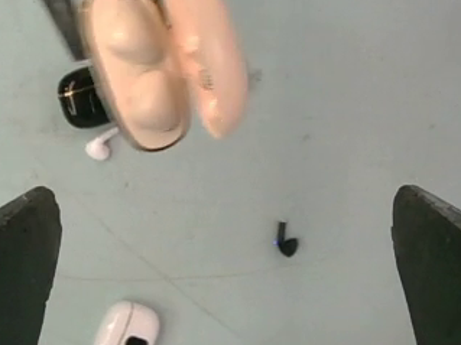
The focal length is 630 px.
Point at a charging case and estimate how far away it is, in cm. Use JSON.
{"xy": [168, 61], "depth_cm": 18.1}
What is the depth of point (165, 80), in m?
0.181
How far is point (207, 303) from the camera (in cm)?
51.8
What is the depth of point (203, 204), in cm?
51.4
